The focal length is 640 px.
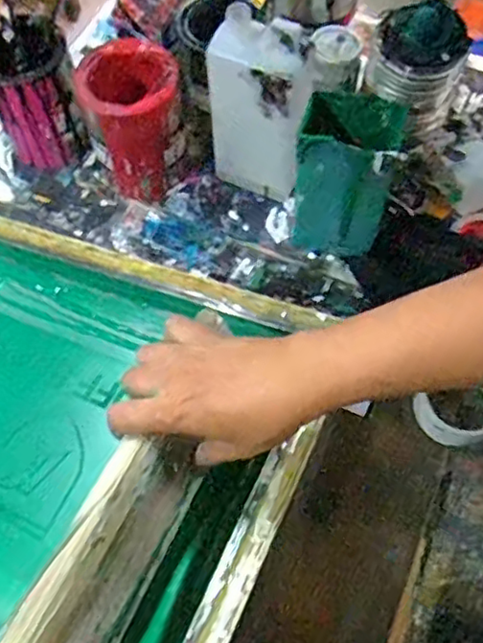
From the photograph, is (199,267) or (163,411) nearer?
(163,411)

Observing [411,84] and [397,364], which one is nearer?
[397,364]

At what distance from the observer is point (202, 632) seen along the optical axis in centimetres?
47.5

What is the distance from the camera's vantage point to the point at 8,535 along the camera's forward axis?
1.948 feet

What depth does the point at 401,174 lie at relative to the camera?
2.348ft

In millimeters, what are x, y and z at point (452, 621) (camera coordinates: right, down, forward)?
(193, 274, 588)

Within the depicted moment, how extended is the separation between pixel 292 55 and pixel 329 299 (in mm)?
265

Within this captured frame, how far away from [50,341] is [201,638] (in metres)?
0.35

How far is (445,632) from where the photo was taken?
0.58 metres

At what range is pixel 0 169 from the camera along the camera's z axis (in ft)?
2.73

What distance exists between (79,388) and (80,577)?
268 millimetres

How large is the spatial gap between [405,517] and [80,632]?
1.128 feet

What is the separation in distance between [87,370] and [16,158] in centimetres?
34.2

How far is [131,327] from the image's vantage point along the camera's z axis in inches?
26.24

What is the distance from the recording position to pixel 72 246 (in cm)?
69.0

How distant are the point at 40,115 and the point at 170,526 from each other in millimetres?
548

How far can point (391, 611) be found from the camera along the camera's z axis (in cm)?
60.3

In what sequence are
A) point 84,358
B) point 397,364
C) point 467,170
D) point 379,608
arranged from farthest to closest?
point 467,170 → point 84,358 → point 379,608 → point 397,364

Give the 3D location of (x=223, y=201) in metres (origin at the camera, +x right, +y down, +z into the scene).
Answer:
(-0.021, -0.145, 0.778)

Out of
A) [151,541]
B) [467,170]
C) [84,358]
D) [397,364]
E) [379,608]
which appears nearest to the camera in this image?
[397,364]

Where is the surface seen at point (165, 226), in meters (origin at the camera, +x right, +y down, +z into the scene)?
(-0.092, -0.115, 0.778)

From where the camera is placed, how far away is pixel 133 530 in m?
0.45

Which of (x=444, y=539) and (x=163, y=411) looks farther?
(x=444, y=539)
